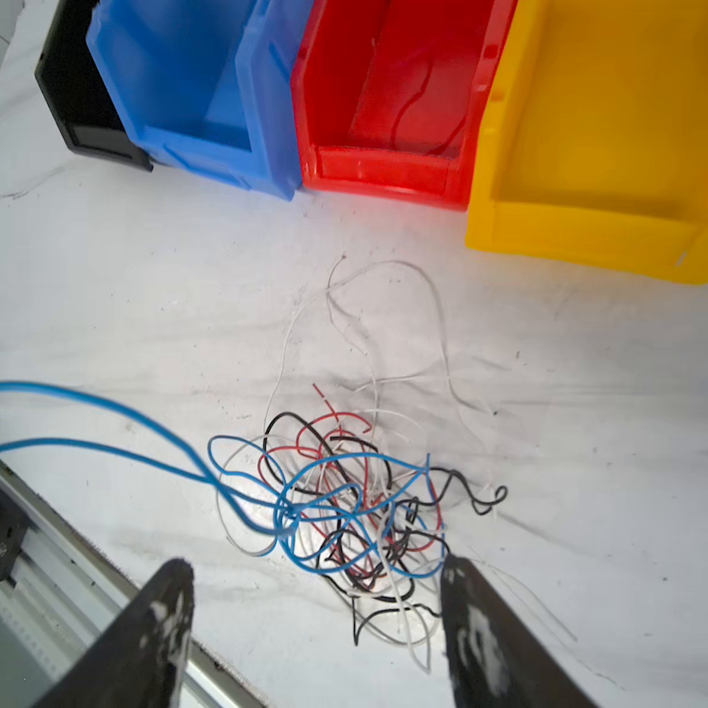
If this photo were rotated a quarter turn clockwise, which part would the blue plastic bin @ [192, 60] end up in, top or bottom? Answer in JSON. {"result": "top"}
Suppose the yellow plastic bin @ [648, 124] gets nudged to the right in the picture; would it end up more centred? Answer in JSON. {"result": "no"}
